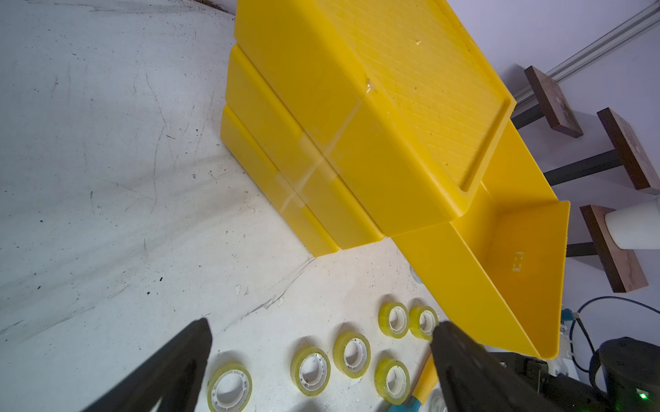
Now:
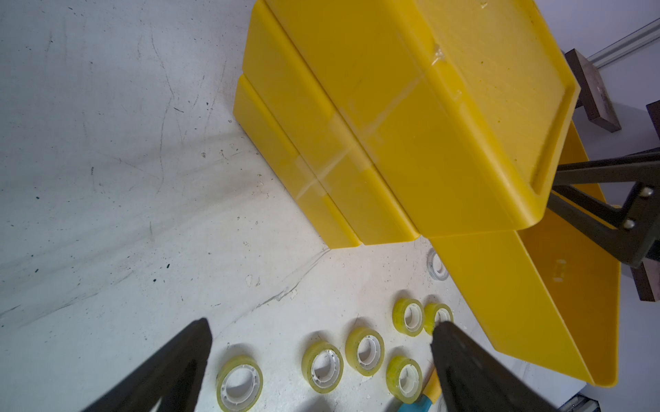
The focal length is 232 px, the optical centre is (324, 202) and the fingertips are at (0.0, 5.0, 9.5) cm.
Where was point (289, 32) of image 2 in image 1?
[260, 68]
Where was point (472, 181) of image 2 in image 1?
[411, 183]
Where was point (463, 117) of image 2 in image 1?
[395, 132]
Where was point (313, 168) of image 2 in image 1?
[291, 182]
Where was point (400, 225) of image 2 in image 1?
[367, 227]
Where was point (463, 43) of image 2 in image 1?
[397, 74]
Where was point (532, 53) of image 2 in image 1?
[468, 76]
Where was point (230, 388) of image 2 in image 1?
[221, 394]
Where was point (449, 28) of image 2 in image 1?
[383, 63]
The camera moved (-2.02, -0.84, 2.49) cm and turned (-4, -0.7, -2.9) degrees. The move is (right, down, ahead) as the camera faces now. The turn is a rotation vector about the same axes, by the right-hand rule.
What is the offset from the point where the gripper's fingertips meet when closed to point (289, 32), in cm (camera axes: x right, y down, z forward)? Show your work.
Same point in image 1: (260, 68)
Lens distortion: small, but non-square pixels can throw off triangulation
Depth by eye ≈ 15.3 cm
Right of the camera ≈ -2.3 cm
Down from the camera ≈ -10.6 cm
Offset = (right, down, depth) - fingertips = (-2.3, -10.6, 15.3) - (0.0, 5.0, 9.5) = (-2.3, -15.6, 5.8) cm
Would the fingertips close on that exact spot? no
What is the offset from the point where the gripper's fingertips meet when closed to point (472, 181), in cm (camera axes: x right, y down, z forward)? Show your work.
Same point in image 1: (411, 183)
Lens distortion: small
With the camera's turn undone = (411, 183) rotated by (4, 0.7, 2.9) degrees = (416, 171)
Parallax in x = 416 - 472 = -56 px
Pixels from centre = 416 - 324 = 92 px
Depth = (focal length · move right - pixels from centre · move ahead) / parallax = (232 · (-2.02) - 92 · 2.49) / (-56) = (-468.64 - 229.08) / (-56) = -697.72 / (-56) = 12.5 cm
Right of the camera = (x - centre x) · depth / focal length = (472 - 324) · 12.5 / 232 = 8.0 cm
Down from the camera = (y - centre y) · depth / focal length = (181 - 202) · 12.5 / 232 = -1.1 cm
Offset = (right, down, depth) - fingertips = (8.0, -1.1, 12.5) - (0.0, 5.0, 9.5) = (8.0, -6.1, 3.0) cm
Would the fingertips close on that exact spot? no
